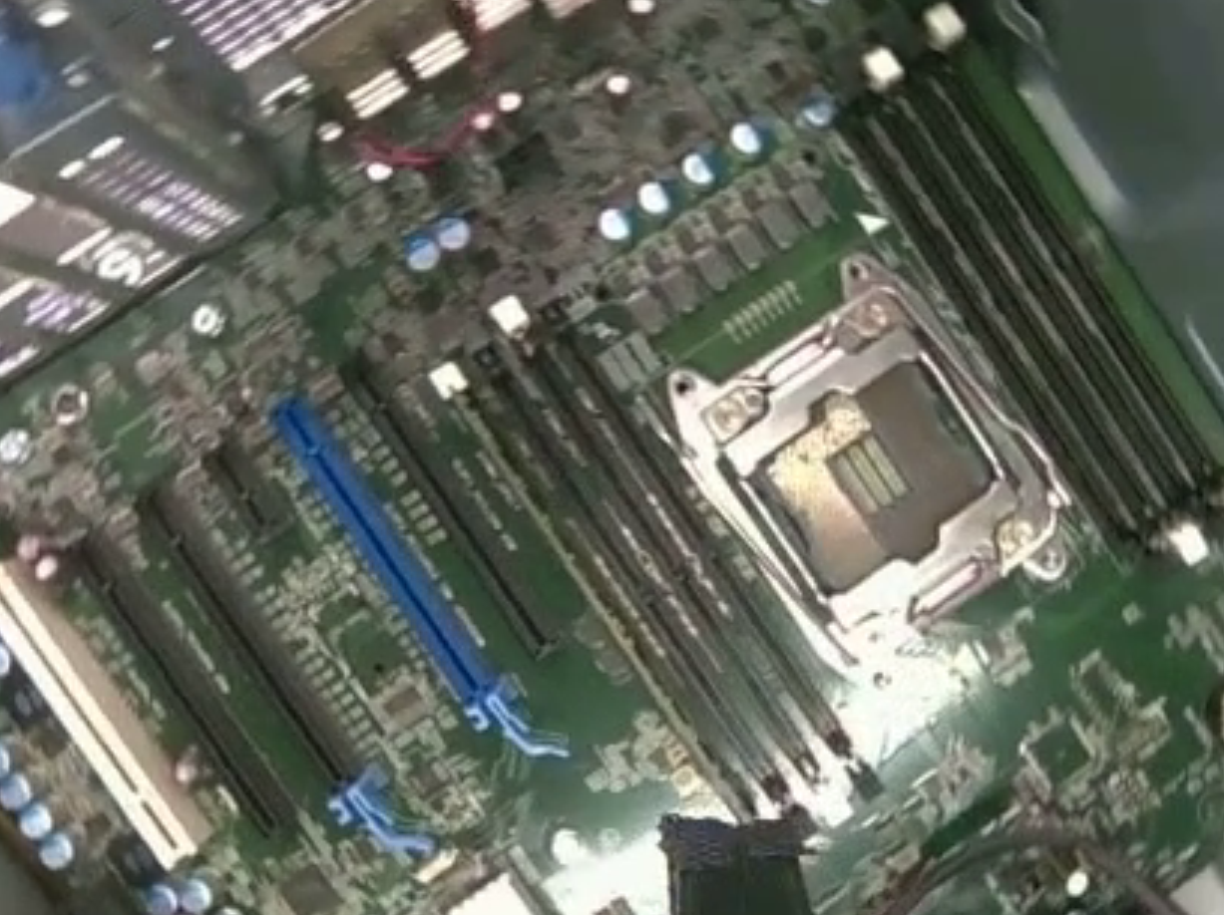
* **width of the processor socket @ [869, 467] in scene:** 3.0 in
